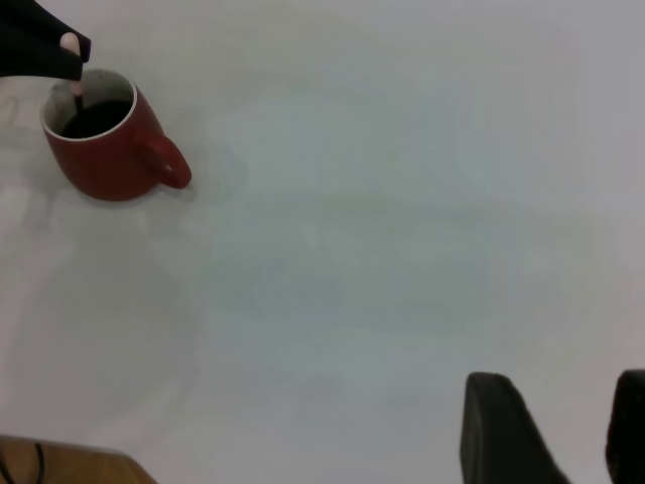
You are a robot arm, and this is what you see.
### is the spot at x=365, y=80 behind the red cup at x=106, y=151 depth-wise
yes

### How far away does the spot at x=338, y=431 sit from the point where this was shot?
about 47.0 cm

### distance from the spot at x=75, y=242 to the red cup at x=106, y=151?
about 9.4 cm

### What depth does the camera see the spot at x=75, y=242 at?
about 56.2 cm

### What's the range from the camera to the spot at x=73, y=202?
about 58.4 cm

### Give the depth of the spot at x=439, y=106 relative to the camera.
about 63.6 cm

